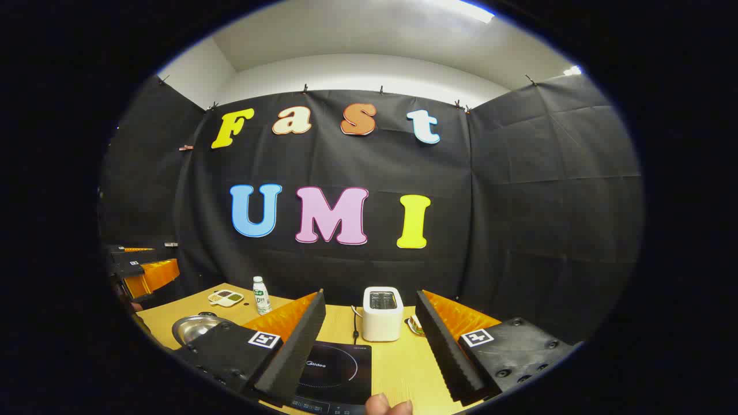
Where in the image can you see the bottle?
(262, 295)

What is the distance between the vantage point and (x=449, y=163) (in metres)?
0.993

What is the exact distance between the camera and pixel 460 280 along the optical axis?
1.008m

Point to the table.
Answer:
(398, 363)

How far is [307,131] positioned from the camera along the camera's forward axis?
3.003 ft

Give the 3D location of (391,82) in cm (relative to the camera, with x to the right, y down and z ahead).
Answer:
(15.9, -109.5, 106.2)

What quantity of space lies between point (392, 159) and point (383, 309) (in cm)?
80.8

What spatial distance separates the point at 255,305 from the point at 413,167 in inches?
44.92

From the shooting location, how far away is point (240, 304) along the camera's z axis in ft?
2.010

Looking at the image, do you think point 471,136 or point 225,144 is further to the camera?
point 471,136

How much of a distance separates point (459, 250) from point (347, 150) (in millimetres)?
912

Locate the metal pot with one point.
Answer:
(192, 327)

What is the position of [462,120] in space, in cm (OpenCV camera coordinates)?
(63.3, -71.5, 102.5)

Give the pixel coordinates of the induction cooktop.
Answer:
(337, 369)

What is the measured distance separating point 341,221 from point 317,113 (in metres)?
0.724

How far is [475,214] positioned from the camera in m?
0.991

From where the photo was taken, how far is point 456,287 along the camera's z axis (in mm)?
1005

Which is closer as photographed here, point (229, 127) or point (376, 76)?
point (229, 127)

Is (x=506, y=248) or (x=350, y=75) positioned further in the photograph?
(x=350, y=75)

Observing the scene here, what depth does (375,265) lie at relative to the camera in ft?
3.096

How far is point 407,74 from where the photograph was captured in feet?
3.588

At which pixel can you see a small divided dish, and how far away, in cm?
(226, 297), 61.0 cm

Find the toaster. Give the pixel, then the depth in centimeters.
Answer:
(383, 314), 48.1 centimeters
